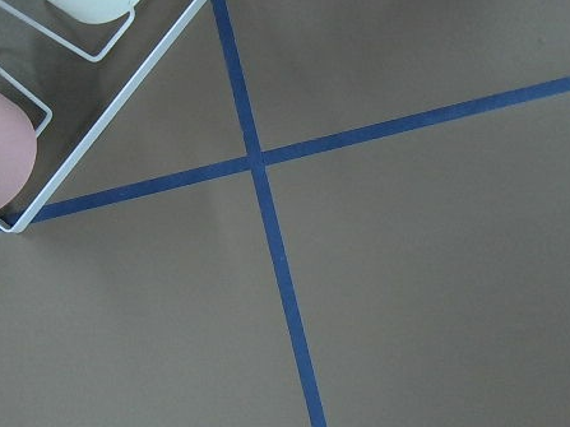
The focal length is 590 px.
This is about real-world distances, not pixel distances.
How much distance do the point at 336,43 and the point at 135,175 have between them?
16.3 centimetres

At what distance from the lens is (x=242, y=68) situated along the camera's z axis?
0.408m

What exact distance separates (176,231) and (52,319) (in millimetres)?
103

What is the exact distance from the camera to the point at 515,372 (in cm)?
38.8

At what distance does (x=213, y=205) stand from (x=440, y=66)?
0.180 metres

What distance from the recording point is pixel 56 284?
403 millimetres

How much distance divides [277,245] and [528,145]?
18.0 cm

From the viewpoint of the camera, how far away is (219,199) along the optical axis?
40.3 centimetres

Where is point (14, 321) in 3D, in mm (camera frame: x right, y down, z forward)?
(-184, 74, 402)

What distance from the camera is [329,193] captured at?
0.400m

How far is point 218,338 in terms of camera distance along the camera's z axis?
0.397m

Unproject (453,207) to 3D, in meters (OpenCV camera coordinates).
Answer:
(0.112, -0.004, 0.397)

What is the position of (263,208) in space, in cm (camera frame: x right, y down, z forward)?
(-1.5, -0.3, 40.1)

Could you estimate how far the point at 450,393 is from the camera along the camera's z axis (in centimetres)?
38.9

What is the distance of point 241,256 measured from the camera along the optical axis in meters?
0.400

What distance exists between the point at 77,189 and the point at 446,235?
0.828 feet

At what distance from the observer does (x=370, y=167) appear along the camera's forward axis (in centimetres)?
40.1

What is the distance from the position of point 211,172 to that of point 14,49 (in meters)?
0.162
